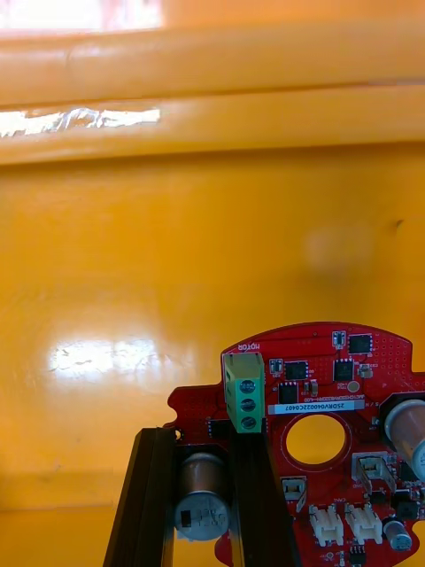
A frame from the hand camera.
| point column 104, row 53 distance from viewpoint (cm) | 9.0 |
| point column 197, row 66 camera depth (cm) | 9.1 |
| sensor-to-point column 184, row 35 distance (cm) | 8.9 |
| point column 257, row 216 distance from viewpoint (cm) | 17.5 |
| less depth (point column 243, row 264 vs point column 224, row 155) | point column 224, row 155 |
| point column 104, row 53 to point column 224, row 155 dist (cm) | 8.0 |
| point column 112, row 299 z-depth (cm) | 19.4 |
